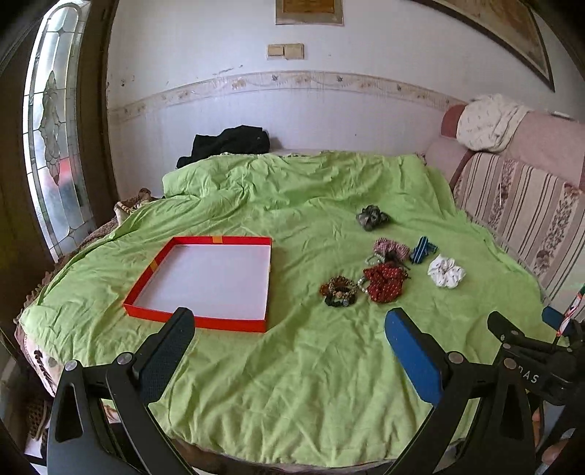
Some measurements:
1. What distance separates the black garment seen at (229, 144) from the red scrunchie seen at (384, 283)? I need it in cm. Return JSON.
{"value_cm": 79.0}
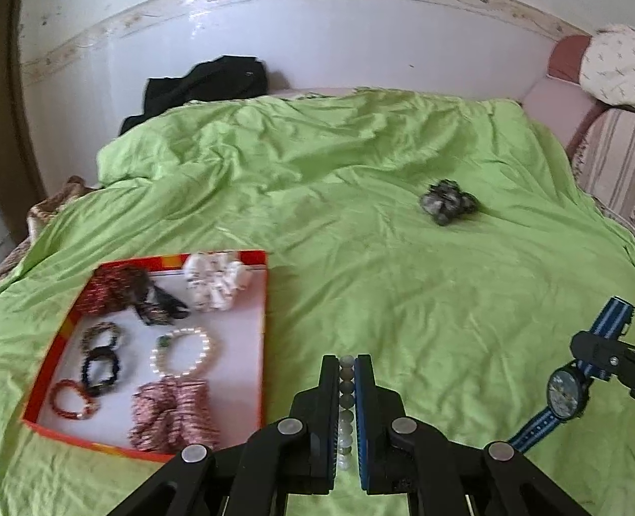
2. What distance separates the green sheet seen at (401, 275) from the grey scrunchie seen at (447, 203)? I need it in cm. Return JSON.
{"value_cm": 19.2}
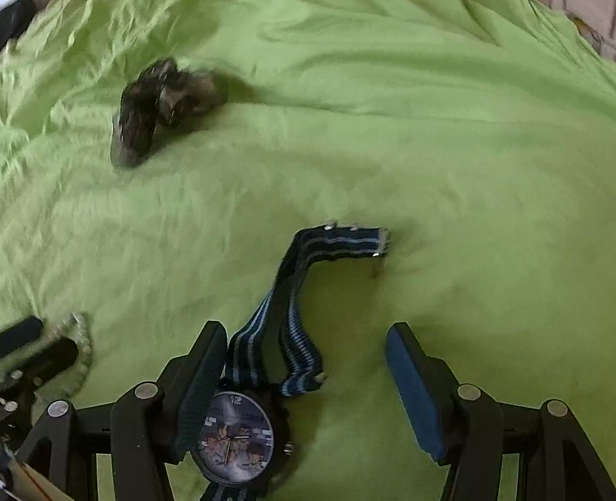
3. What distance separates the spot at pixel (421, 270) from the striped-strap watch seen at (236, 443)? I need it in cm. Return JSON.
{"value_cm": 9.8}
